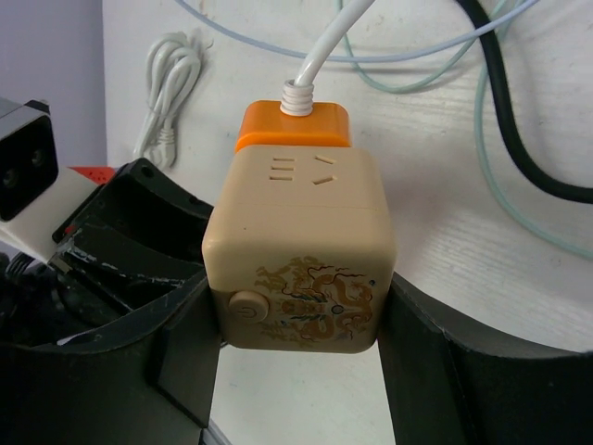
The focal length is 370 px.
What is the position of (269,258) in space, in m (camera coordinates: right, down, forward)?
(-0.010, 0.008, 0.103)

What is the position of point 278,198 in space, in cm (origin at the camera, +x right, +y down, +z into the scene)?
(-0.8, -0.9, 11.3)

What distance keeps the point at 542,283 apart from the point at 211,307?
15.9 centimetres

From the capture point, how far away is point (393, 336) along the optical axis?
114 mm

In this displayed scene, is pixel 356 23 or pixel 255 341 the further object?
pixel 356 23

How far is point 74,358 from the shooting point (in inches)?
2.03

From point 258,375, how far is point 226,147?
22.9cm

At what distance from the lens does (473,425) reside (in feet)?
0.214

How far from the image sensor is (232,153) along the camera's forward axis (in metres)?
0.348

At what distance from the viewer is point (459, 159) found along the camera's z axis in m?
0.199

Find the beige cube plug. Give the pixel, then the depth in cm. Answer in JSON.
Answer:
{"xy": [296, 251], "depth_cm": 10.1}

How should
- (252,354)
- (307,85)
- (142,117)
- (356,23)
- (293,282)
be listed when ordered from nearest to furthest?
(293,282) → (307,85) → (356,23) → (252,354) → (142,117)

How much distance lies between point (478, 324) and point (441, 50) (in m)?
0.163

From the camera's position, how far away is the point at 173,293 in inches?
4.28

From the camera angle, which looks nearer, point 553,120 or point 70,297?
point 553,120

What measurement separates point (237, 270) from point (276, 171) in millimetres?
38

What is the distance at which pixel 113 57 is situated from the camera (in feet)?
1.744

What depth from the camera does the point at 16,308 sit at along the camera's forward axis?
213 mm

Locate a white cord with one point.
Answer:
(320,47)
